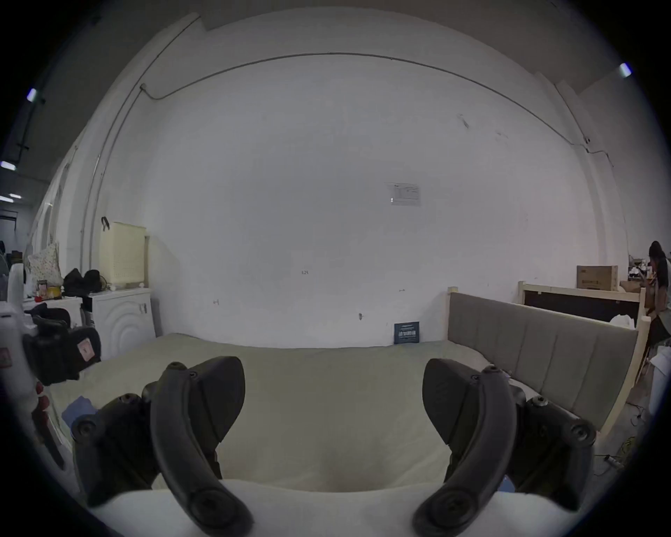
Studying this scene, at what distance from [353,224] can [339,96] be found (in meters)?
1.134

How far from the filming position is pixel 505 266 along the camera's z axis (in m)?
1.218

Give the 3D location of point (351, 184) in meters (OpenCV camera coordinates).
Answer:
(0.102, -0.545, 1.210)

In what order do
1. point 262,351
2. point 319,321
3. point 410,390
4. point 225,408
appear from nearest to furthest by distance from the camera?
point 225,408, point 410,390, point 262,351, point 319,321

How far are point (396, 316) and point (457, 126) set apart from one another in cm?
168.5

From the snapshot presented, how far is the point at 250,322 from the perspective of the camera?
3.924 ft

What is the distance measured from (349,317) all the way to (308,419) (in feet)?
2.428

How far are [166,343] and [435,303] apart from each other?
5.939 ft

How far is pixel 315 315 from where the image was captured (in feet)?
3.942

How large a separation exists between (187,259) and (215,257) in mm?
268

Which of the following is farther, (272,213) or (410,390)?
(272,213)

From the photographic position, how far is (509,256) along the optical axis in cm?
121.9

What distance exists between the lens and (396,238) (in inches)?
47.63

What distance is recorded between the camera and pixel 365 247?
120.8 cm

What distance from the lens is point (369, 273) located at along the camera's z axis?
47.56 inches

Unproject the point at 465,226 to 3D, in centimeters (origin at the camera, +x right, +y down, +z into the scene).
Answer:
(93.4, -30.4, 121.4)

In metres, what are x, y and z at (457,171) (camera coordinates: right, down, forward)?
(0.933, -0.744, 1.214)

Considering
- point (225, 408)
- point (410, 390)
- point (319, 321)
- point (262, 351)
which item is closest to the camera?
point (225, 408)

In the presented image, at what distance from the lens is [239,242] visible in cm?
120.6

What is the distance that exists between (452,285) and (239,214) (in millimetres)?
1526

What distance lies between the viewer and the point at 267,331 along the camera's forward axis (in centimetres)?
119.5

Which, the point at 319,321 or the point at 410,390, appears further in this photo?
the point at 319,321

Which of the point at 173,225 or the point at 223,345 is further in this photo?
the point at 173,225
